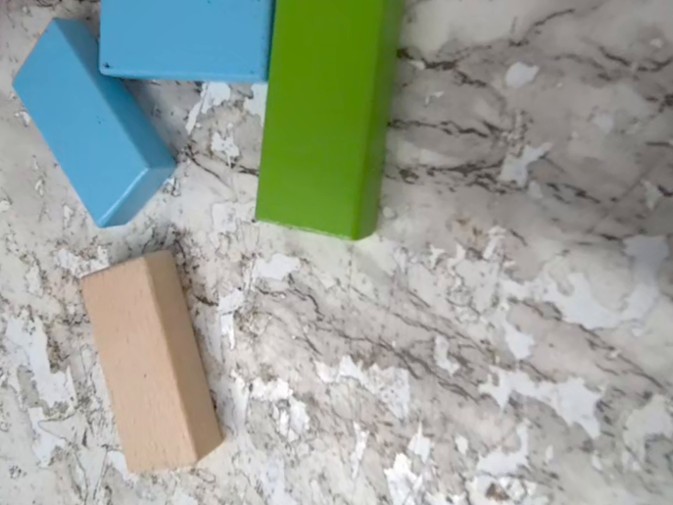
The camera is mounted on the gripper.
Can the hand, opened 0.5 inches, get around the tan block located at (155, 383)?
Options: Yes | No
No

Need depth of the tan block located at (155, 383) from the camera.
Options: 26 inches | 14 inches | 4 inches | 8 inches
8 inches

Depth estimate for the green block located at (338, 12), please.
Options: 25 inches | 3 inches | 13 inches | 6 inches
6 inches

